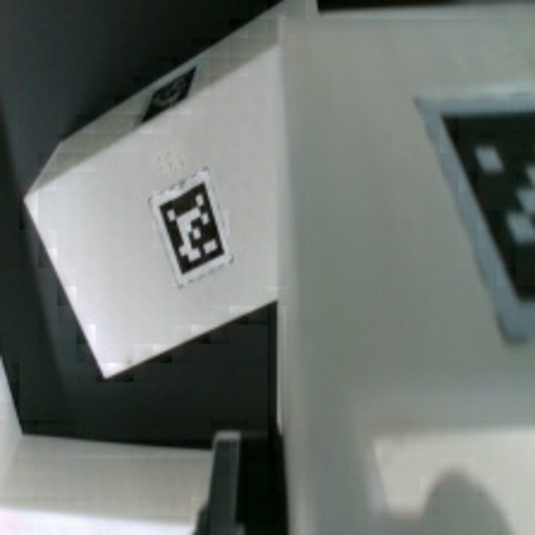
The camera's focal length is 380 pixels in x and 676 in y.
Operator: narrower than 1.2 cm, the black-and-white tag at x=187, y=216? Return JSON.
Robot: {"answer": false}
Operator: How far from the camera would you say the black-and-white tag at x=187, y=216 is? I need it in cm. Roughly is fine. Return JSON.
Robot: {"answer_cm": 15}
